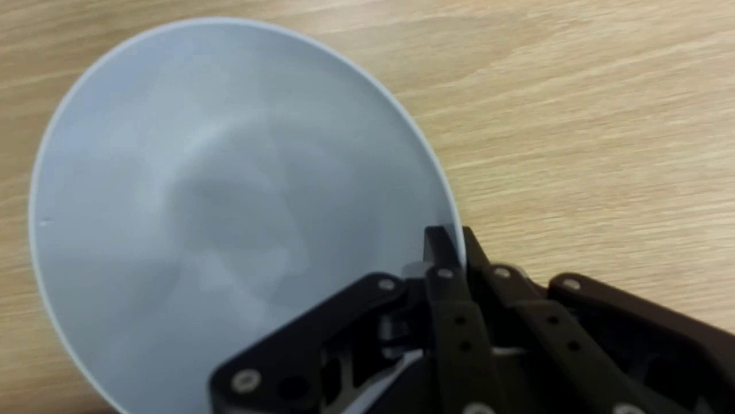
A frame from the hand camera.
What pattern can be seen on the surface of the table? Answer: It has a light wood grain with fine streaks.
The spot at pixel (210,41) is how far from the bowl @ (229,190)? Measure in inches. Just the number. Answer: 2.8
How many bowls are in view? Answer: One
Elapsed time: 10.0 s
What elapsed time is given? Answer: 10.0 s
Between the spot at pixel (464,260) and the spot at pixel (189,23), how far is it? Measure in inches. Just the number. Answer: 4.8
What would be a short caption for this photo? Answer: Robot gripper grasping a bowl's rim
